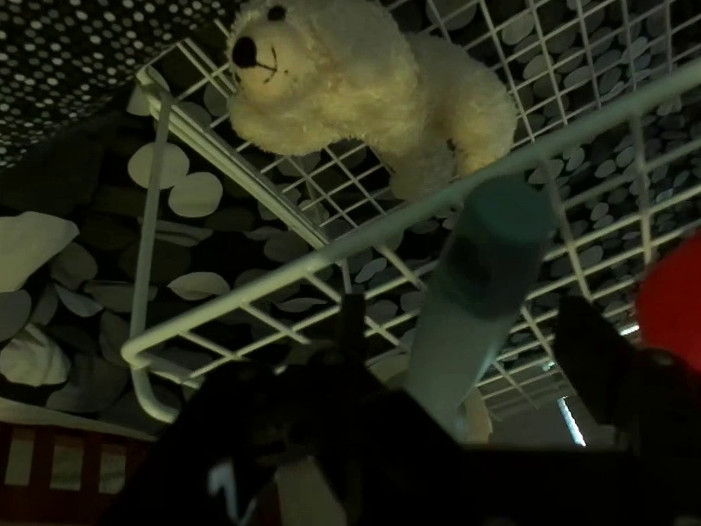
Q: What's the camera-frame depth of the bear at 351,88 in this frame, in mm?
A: 284
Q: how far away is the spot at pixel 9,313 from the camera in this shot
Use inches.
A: 22.4
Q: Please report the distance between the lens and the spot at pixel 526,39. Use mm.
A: 396
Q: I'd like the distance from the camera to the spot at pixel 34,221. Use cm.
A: 48.7
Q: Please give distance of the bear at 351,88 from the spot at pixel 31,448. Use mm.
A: 1027
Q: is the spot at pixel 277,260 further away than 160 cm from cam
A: No
